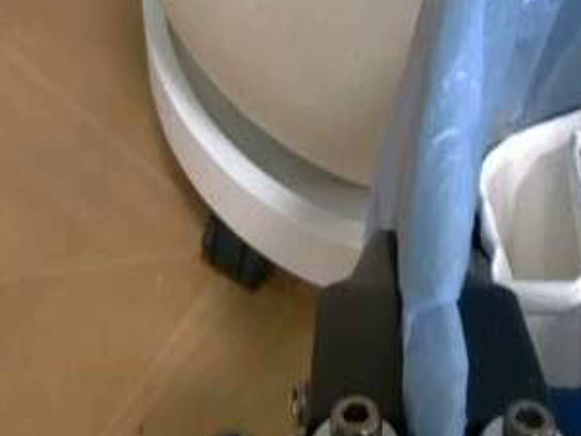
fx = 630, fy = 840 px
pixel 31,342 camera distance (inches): 18.3
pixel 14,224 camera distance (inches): 20.0
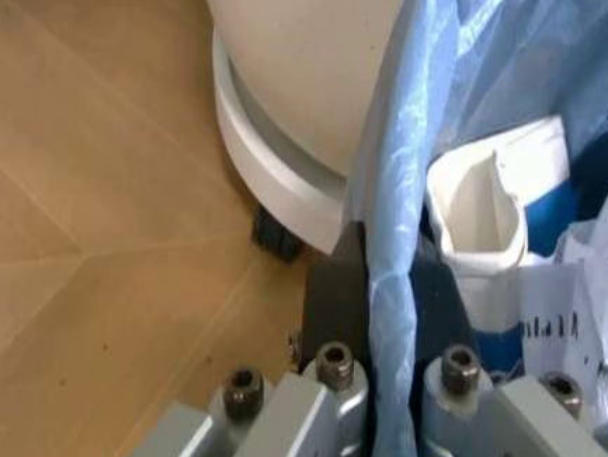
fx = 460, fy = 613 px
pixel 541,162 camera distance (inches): 6.9
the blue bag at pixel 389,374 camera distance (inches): 3.6
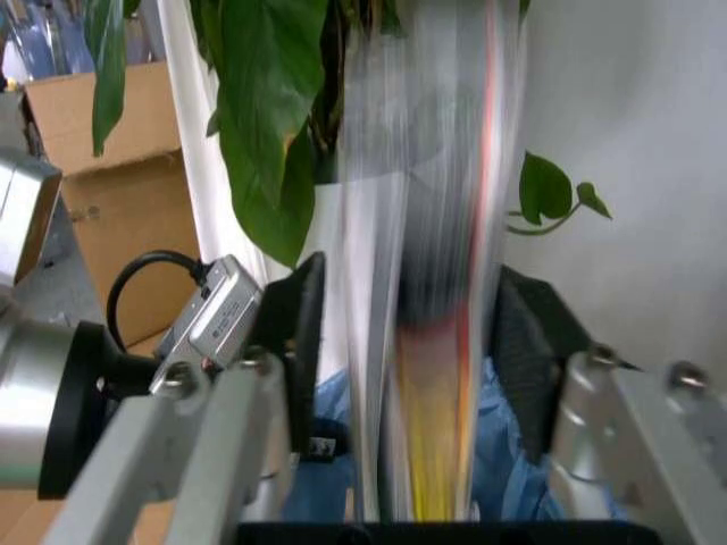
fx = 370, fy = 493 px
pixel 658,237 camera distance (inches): 25.2
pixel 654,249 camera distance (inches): 25.6
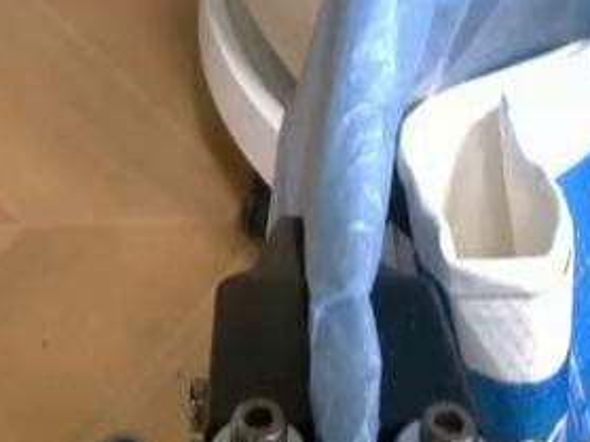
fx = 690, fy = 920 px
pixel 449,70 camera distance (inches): 6.7
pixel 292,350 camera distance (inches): 4.1
